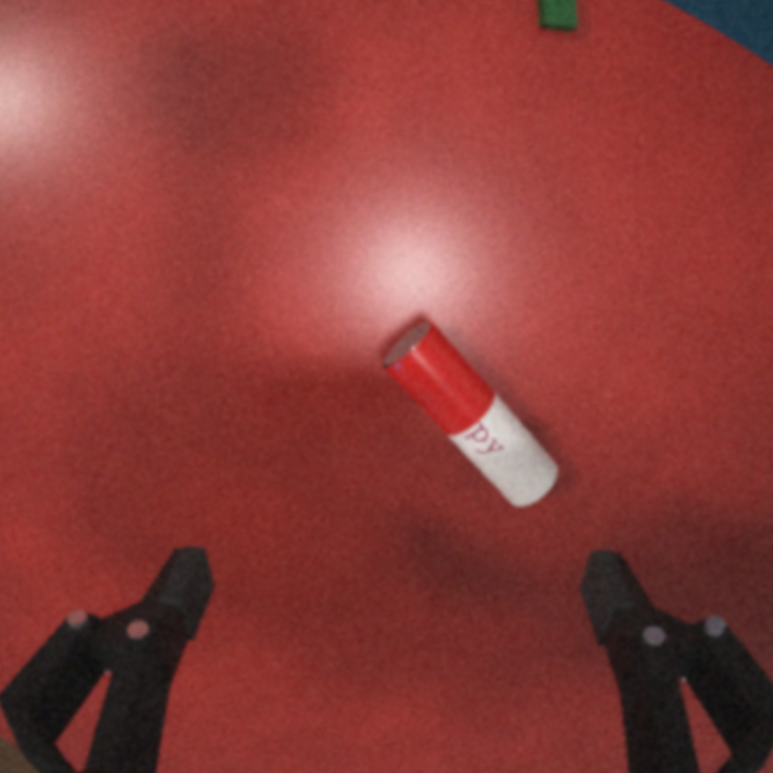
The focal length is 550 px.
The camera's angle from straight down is 19°.
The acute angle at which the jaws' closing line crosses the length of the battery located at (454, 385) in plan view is 49°.
